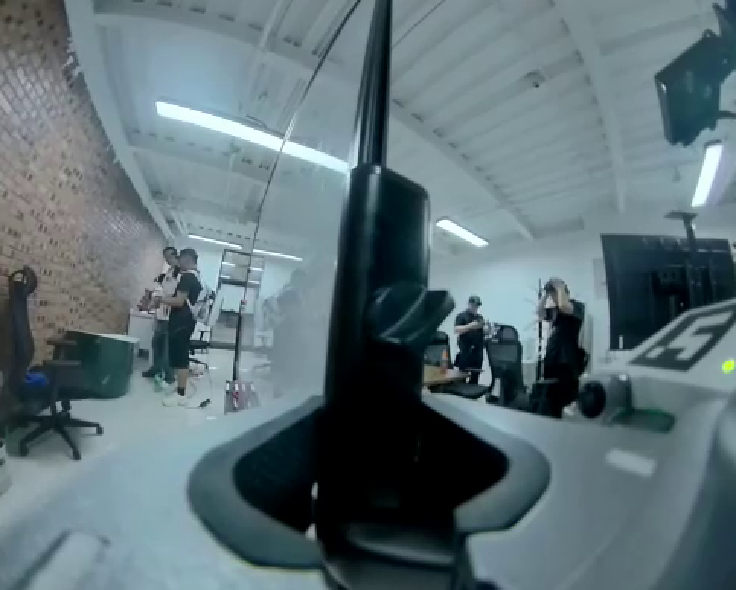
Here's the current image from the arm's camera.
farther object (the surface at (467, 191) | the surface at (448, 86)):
the surface at (467, 191)
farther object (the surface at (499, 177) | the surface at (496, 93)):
the surface at (499, 177)
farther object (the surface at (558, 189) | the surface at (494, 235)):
the surface at (494, 235)
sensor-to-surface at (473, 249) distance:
11.9 ft
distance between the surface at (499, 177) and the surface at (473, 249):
5.6 ft
